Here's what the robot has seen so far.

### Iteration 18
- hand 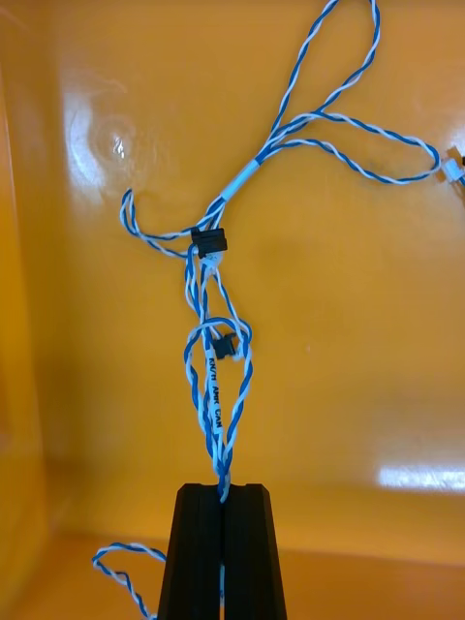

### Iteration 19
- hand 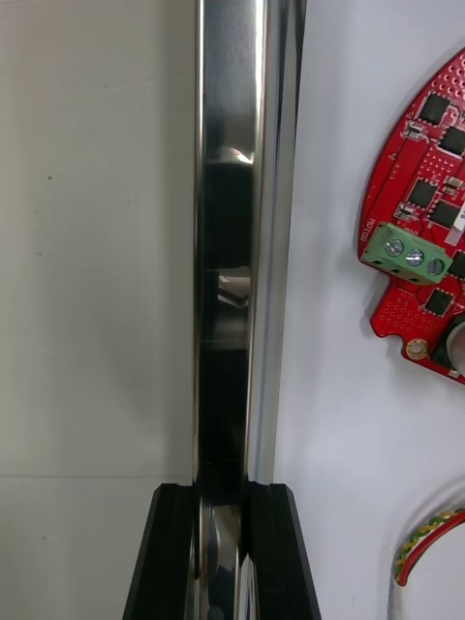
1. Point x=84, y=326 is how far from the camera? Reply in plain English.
Estimated at 0.107 metres.
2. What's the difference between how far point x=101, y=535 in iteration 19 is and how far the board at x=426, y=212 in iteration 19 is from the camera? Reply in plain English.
by 0.036 metres
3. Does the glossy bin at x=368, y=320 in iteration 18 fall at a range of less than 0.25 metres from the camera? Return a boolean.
True
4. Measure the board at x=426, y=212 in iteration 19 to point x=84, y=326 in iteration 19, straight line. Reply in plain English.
approx 0.094 metres
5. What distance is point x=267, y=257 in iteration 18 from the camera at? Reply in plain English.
It's 0.169 metres away.
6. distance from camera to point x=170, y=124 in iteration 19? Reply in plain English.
It's roughly 0.092 metres from the lens.
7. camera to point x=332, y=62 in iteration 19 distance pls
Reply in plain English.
It's about 0.087 metres away.
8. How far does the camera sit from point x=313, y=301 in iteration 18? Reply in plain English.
Estimated at 0.173 metres.
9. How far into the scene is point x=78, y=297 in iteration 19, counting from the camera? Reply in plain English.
Roughly 0.104 metres.
